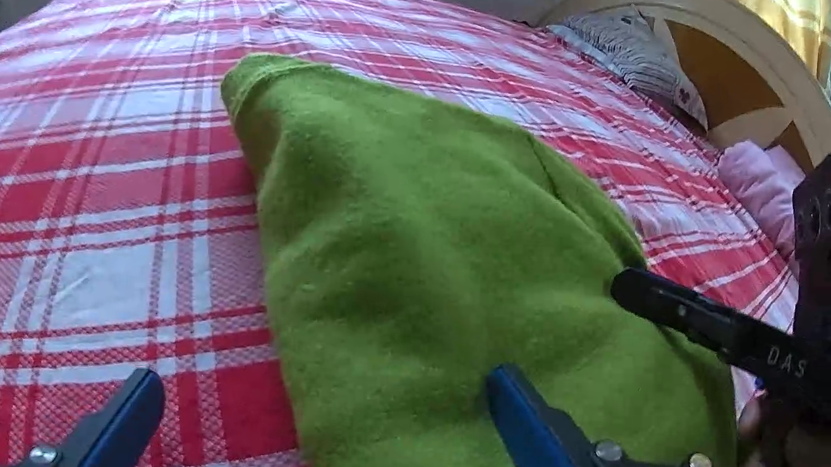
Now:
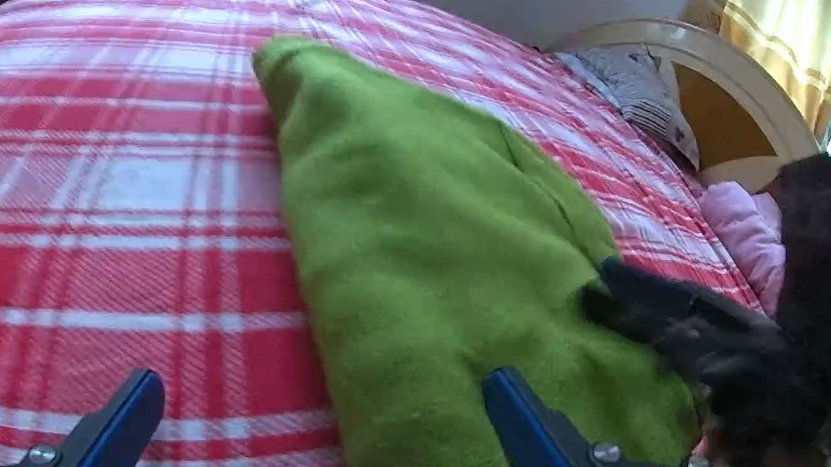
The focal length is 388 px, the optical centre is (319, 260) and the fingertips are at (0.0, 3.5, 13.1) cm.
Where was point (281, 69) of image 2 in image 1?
[255, 104]
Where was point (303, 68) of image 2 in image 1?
[280, 102]
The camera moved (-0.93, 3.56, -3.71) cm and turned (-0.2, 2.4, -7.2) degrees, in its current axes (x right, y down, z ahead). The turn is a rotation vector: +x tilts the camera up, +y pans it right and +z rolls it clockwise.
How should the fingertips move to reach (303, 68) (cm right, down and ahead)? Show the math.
Match in image 1: (280, 102)
Lens distortion: too large to triangulate
Estimated depth ~ 19.6 cm
Right of the camera ~ -0.9 cm
Down from the camera ~ -10.6 cm
Offset = (right, down, depth) - fingertips = (-0.9, -10.6, 19.6) - (0.0, 3.5, 13.1) = (-0.9, -14.1, 6.5) cm
Between the fingers? no
